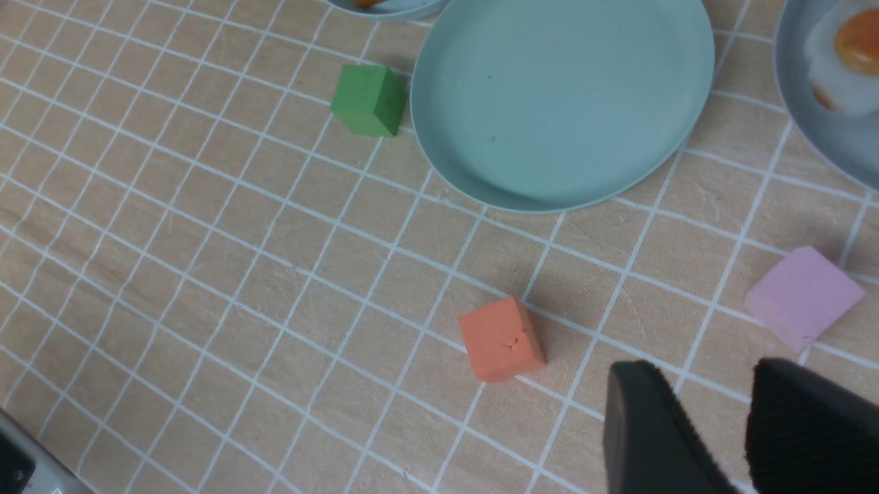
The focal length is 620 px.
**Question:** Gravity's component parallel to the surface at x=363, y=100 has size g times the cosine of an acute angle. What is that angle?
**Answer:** around 89°

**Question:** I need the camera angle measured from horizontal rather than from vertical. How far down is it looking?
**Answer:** around 63°

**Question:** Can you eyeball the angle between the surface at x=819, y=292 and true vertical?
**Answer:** around 89°

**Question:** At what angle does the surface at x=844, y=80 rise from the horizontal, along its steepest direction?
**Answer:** around 10°

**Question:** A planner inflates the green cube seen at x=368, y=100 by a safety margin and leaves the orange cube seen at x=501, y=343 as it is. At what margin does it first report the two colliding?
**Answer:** around 0.148 m

